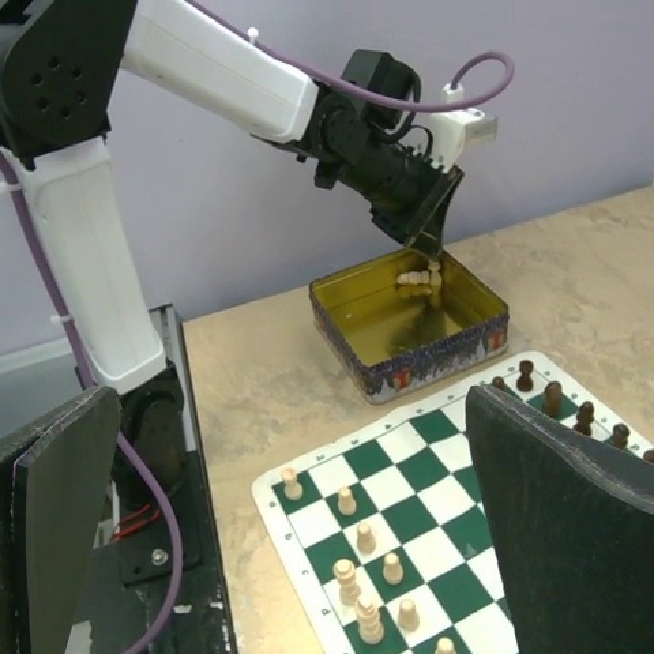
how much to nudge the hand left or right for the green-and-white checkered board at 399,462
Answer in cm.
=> 9.8cm right
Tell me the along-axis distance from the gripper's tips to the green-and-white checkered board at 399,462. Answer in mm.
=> 172mm
